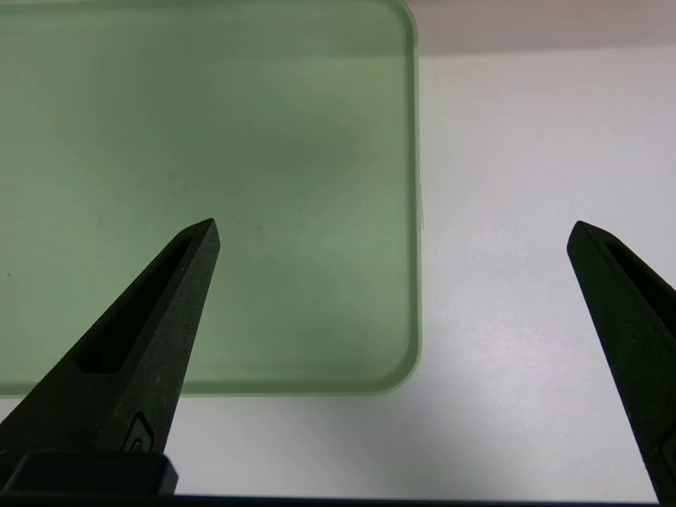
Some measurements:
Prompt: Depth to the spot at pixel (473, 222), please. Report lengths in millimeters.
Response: 310 millimeters.

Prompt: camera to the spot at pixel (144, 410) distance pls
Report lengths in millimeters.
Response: 77 millimeters.

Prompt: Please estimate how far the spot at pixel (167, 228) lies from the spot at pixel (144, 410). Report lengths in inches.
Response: 10.4 inches.

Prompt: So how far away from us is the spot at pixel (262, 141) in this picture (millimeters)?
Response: 313 millimeters.

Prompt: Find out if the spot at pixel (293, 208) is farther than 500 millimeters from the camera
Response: Nope.

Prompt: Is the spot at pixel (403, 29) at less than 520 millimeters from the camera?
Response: Yep.

